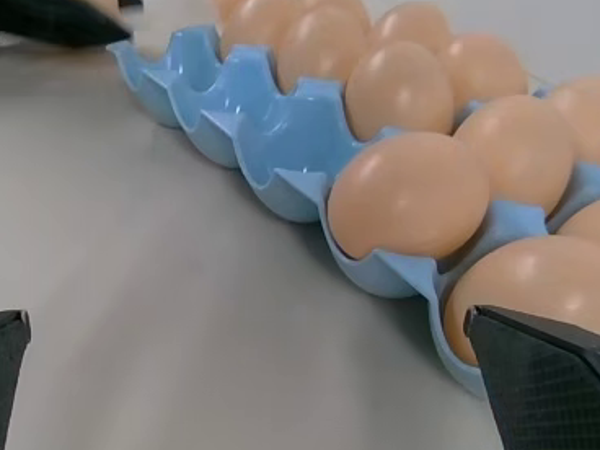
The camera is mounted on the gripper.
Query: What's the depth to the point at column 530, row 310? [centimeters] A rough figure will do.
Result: 17 cm.
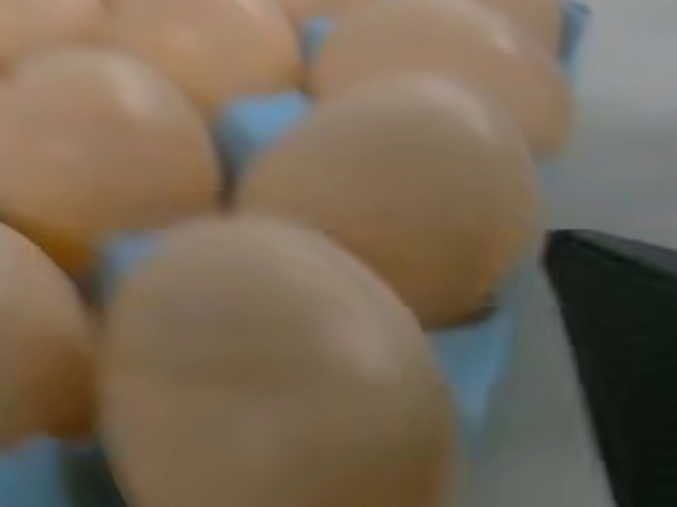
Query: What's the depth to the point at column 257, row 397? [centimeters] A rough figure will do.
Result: 11 cm.
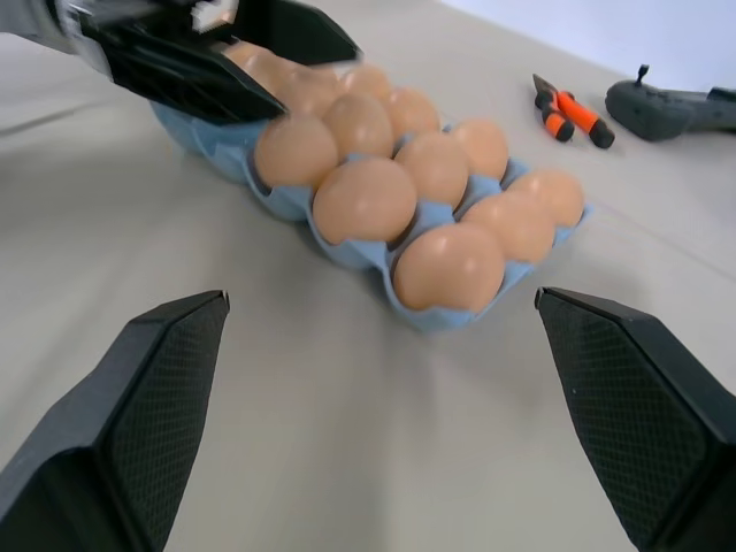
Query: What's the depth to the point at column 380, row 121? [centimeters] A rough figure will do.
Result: 25 cm.
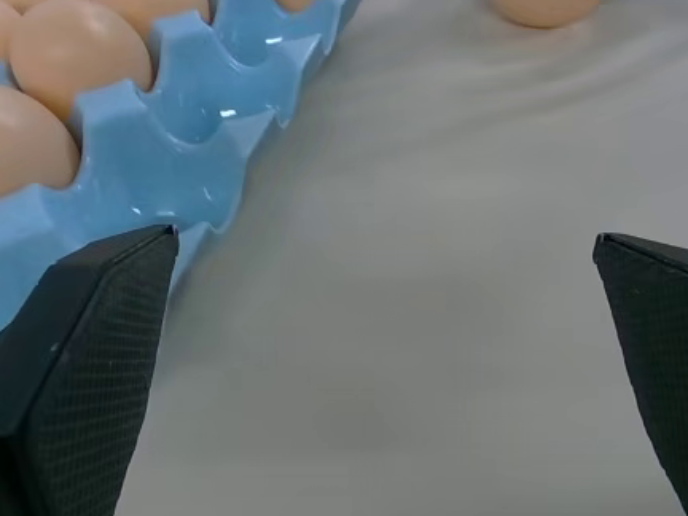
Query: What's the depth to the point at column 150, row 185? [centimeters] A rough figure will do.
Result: 18 cm.
